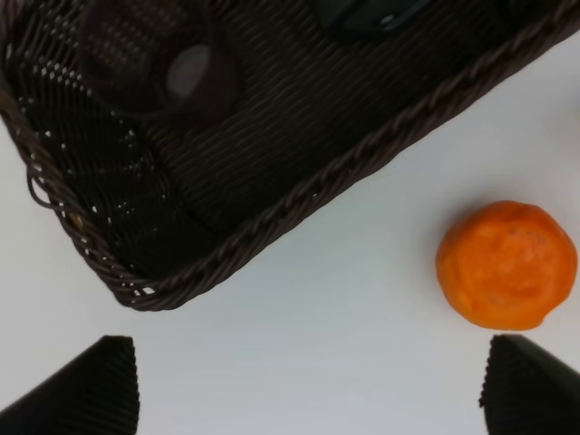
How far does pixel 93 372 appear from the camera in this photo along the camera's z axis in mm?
99

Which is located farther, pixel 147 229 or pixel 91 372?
pixel 147 229

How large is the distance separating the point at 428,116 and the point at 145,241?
169 mm

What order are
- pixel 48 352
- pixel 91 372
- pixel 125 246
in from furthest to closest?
pixel 48 352
pixel 125 246
pixel 91 372

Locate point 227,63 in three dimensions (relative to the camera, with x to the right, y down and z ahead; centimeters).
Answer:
(-4.1, -9.8, 35.9)

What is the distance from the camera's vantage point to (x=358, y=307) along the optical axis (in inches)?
14.20

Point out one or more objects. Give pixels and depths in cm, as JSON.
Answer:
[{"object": "dark basket", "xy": [272, 209], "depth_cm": 26.5}]

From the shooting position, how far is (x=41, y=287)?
407 mm

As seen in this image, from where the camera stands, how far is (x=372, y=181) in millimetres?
359

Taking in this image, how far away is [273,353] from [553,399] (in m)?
0.29

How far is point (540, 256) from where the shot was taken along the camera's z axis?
29.1cm

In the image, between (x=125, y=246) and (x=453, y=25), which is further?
(x=453, y=25)

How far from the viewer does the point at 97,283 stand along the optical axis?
39.8 cm

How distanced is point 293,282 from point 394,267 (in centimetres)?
6.8

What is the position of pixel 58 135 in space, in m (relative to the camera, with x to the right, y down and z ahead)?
(-0.131, -0.045, 0.315)

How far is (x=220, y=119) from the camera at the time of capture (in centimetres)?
36.8

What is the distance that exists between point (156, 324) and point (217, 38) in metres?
0.20

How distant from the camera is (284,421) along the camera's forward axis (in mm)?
369
